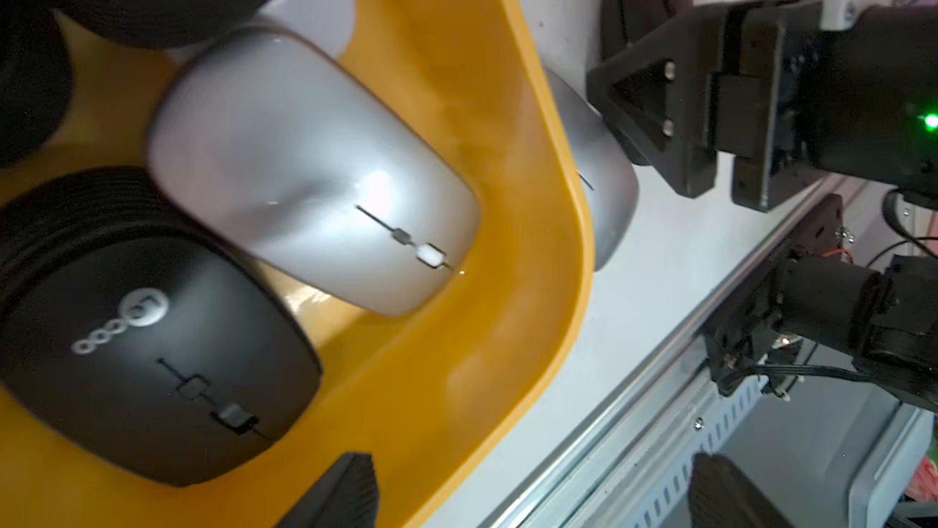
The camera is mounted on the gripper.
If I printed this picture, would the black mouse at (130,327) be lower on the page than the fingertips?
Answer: no
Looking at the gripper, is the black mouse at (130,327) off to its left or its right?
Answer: left
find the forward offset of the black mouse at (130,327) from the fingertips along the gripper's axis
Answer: about 3.3 centimeters
